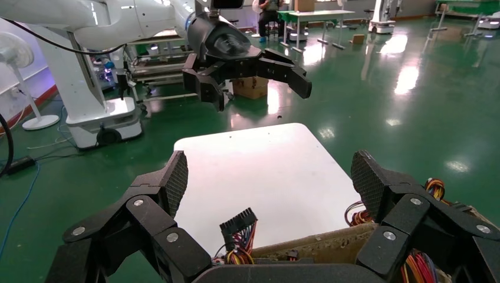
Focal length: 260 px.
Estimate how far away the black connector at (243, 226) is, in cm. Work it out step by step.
Physical size ≈ 5.1 cm
Endpoints: (224, 238), (256, 219)
Apparent size = sqrt((256 - 224)^2 + (238 - 219)^2) = 37 px
Distance = focal length * physical size / apparent size = 260 * 5.1 / 37 = 35.8 cm
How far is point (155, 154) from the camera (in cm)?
221.6
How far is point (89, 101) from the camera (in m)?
2.083
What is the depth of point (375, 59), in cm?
438.6
